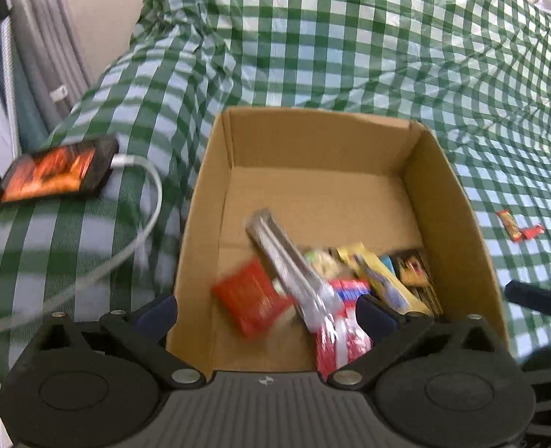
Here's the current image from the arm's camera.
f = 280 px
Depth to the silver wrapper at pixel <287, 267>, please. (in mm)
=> 268
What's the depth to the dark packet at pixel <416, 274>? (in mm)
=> 280
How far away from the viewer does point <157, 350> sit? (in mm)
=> 67
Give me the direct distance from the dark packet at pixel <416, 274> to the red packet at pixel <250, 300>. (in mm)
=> 188
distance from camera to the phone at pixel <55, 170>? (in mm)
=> 199
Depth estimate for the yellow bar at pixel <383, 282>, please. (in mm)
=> 263
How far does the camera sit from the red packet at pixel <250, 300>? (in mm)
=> 248
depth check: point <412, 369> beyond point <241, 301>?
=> Nope.
